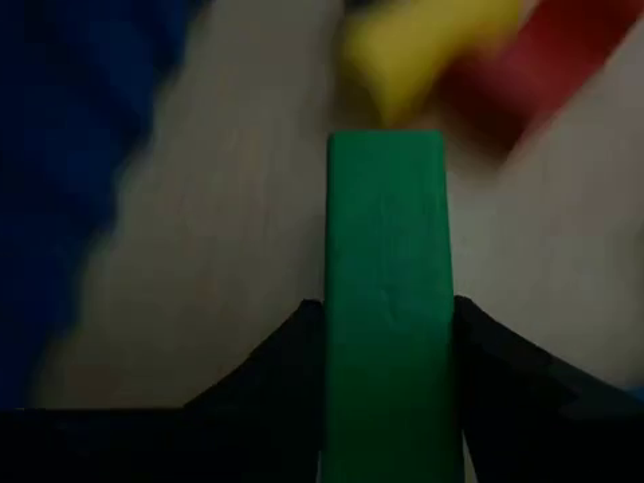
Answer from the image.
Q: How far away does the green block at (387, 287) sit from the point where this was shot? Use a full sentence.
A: The green block at (387, 287) has a depth from the camera of 10 cm.
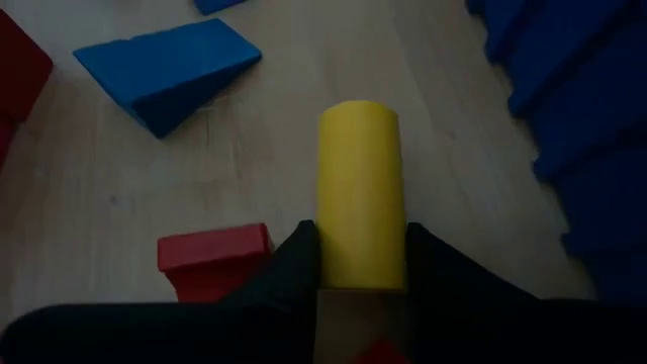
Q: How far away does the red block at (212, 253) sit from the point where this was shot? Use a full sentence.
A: The red block at (212, 253) has a depth from the camera of 8 cm.
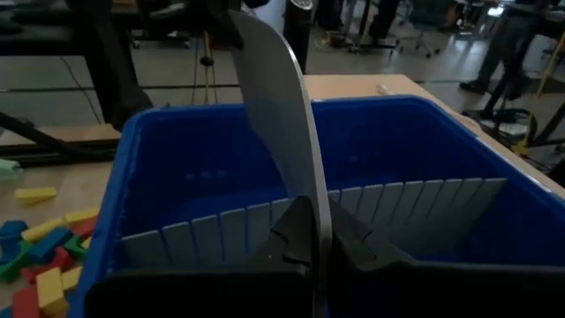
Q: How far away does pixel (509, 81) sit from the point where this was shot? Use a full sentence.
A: Pixel (509, 81) has a depth from the camera of 234 cm.
